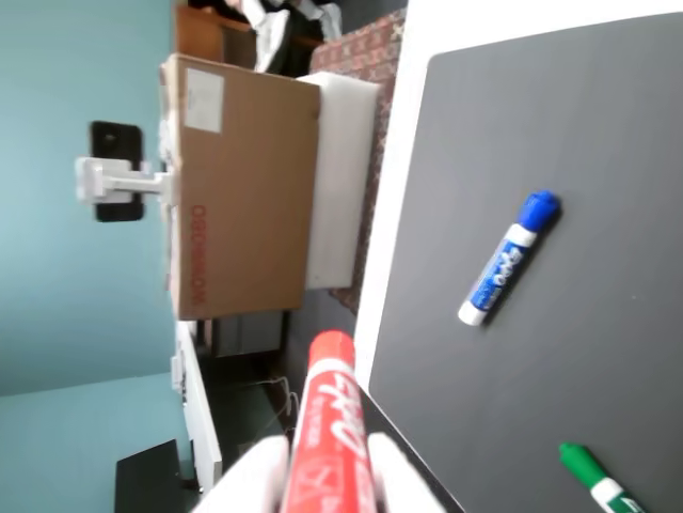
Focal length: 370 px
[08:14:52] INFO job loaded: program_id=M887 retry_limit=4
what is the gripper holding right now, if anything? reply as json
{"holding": "red expo marker"}

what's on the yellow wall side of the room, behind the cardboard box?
the wall is actually light blue, not yellow

What distance separates the brown cardboard box at column 238, row 187 from the camera? No need to be exact.
Roughly 638 mm.

Can you tell how far the green marker at column 592, row 478 is from the camera? No need to be exact.
It's 232 mm away.

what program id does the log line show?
M887

Estimate the camera's range to the spot at column 489, row 343. No need to be exact.
Depth: 324 mm.

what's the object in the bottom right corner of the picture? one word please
marker

camera to the blue-capped marker at column 508, row 259 distance pls
No need to be exact.
Estimated at 283 mm.

